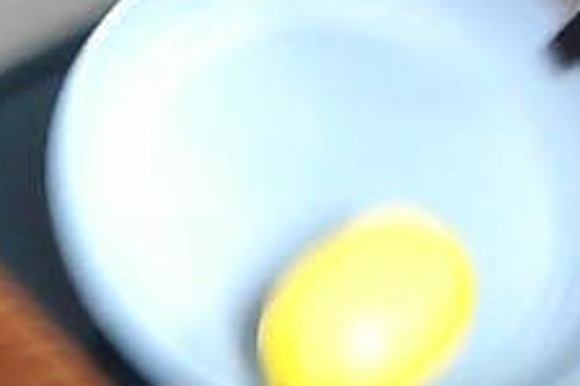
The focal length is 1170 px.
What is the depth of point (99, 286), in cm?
42.8
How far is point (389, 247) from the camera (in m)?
0.42
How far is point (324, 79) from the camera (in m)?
0.49
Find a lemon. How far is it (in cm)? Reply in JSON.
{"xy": [366, 319], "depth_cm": 40.6}
